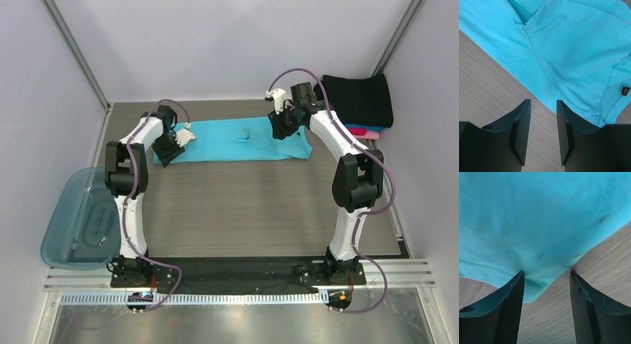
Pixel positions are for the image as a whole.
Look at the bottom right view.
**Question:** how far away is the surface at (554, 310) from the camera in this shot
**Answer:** 20.0 centimeters.

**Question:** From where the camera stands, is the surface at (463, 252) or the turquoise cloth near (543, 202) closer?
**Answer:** The turquoise cloth near (543, 202).

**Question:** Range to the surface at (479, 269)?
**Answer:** 15.0 centimeters.

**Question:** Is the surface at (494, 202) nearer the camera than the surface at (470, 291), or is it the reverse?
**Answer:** The surface at (494, 202).

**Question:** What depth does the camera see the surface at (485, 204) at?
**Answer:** 10.7 centimeters.

